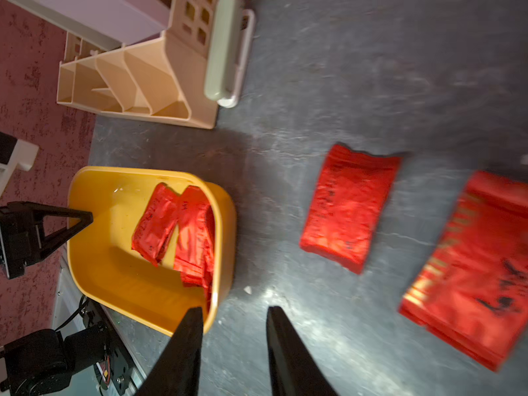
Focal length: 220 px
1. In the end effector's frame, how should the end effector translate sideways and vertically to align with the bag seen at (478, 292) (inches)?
6.2 inches to the right, 1.1 inches down
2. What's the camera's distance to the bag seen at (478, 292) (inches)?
~5.6 inches
